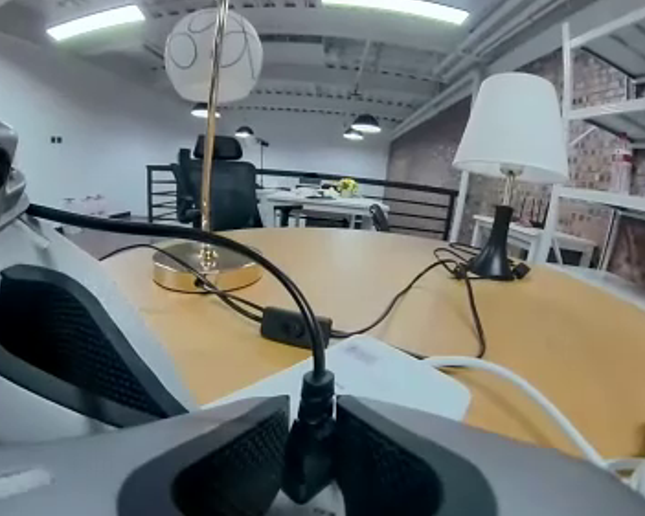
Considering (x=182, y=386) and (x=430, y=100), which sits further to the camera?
(x=430, y=100)

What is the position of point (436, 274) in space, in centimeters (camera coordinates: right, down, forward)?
(18.8, 2.7, 43.6)

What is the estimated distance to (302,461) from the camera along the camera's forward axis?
0.299ft

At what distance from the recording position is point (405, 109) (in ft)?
15.039

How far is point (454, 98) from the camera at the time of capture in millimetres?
3313

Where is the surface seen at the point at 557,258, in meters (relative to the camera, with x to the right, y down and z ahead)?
(1.290, -0.006, 1.252)

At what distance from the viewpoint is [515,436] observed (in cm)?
12.8

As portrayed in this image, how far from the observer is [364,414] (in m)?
0.082

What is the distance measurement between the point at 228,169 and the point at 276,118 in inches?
138.01

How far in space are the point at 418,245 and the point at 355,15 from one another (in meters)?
2.920

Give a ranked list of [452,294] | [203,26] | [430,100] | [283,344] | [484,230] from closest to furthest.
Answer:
[283,344]
[203,26]
[452,294]
[484,230]
[430,100]

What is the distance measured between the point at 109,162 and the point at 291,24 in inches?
131.10

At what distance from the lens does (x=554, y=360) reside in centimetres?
20.8

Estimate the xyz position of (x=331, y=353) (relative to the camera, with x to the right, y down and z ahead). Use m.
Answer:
(0.006, 0.058, 0.162)

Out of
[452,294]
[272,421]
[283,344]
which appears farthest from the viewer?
[452,294]

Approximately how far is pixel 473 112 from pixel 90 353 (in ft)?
1.862

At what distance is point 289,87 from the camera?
4.357m

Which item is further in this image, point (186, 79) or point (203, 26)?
point (186, 79)

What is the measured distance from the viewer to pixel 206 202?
0.340 metres

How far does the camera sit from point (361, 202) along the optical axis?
1.748m

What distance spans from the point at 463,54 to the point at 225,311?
3.481 meters

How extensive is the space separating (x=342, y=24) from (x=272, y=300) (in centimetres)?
325.2
